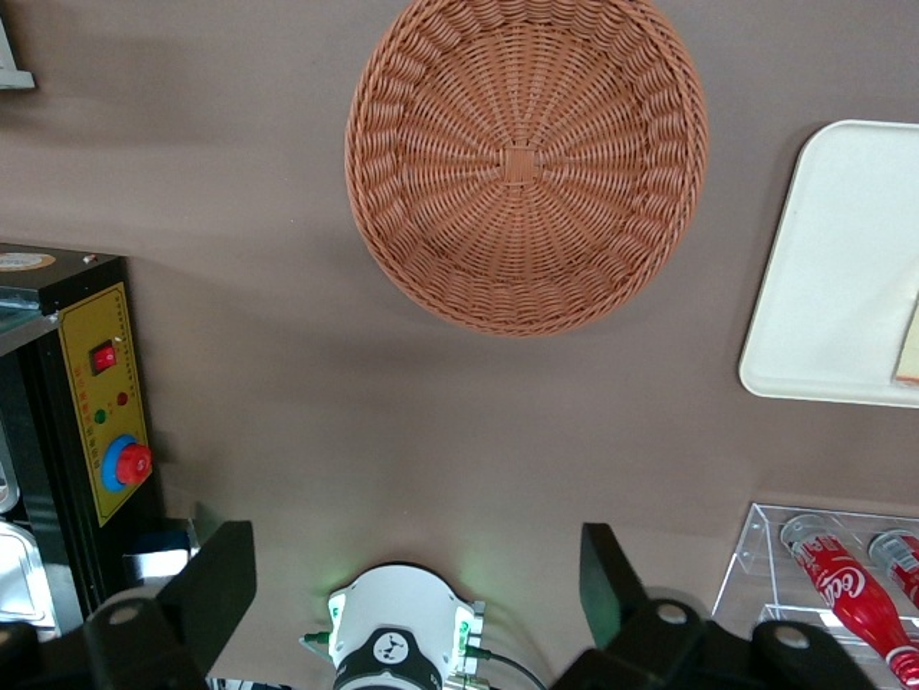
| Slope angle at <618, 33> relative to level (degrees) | 63 |
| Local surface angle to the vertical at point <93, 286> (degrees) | 2 |
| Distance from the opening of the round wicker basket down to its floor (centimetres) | 4.4 |
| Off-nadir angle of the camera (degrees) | 23 |
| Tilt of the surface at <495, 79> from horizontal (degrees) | 1 |
